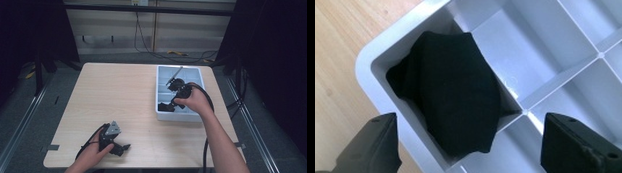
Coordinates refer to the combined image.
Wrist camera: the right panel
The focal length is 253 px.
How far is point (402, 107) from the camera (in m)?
0.146
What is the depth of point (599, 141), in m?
0.075
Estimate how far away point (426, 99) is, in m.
0.159
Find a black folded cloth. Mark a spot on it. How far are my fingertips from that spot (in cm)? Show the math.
Where the fingertips would meet: at (467, 129), depth ≈ 11.2 cm
Black folded cloth: at (452, 92), depth ≈ 15.6 cm
Forward = object depth - fingertip depth = 15.6 - 11.2 = 4.4 cm
Right of the fingertips ≈ -0.6 cm
Down from the fingertips ≈ -2.0 cm
Total distance = sqrt(forward^2 + right^2 + down^2) = sqrt(4.4^2 + (-0.6)^2 + (-2.0)^2) = 4.9 cm
